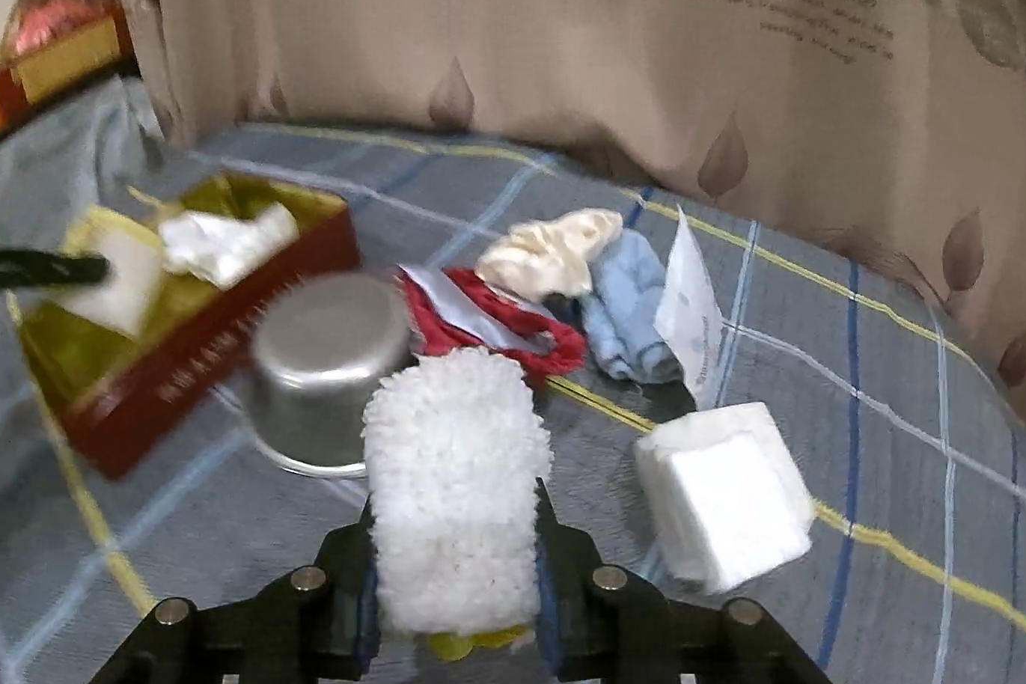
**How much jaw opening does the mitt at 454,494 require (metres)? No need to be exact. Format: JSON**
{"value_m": 0.04}

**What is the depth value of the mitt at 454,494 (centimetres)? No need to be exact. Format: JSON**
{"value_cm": 10}

